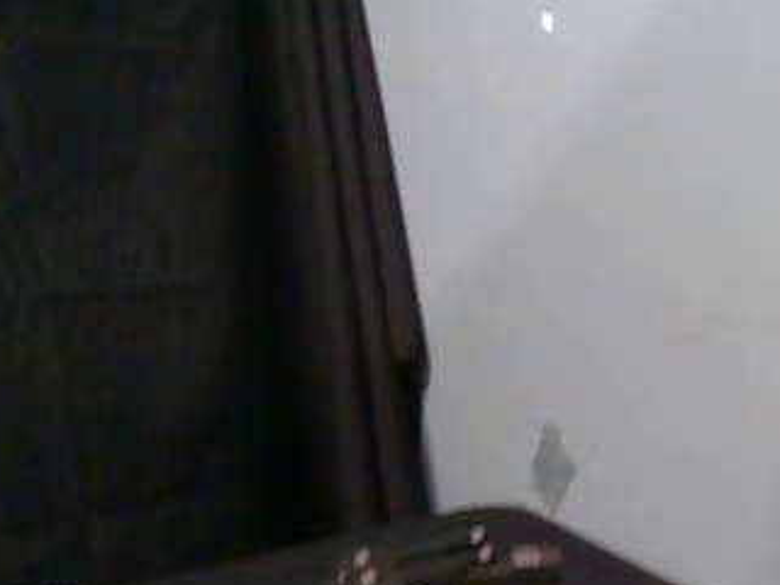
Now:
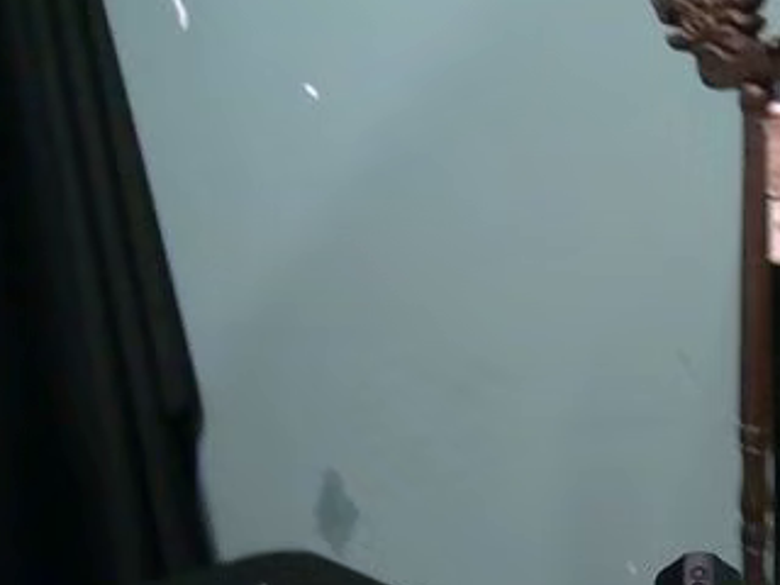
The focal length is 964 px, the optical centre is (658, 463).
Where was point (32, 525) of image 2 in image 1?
[271, 466]
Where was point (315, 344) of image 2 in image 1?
[540, 292]
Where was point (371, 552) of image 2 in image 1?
[587, 511]
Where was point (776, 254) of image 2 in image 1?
out of view
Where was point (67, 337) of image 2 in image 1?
[307, 284]
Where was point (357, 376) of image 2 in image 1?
[580, 325]
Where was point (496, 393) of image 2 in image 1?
[728, 342]
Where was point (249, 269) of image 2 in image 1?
[479, 216]
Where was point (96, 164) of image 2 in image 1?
[340, 113]
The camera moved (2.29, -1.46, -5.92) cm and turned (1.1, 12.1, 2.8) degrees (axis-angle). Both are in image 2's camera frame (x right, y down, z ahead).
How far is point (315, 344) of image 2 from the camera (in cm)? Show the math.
Match in image 1: (540, 292)
Lens distortion: small
Without the rotation = (540, 292) rotated by (-1.1, -12.1, -2.8) degrees = (317, 314)
Disparity in y = 314 - 344 = -30 px
Pixels from centre = 314 - 463 = -149 px
Depth = (focal length * move down - pixels from centre * move ahead) / disparity = (964 * (-1.46) - (-149) * (-5.92)) / (-30) = (-1407.44 - 882.08) / (-30) = -2289.52 / (-30) = 76.3 cm
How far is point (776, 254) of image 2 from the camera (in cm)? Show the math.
Match in image 1: out of view, so can't triangulate
Estimated depth: about 31.8 cm
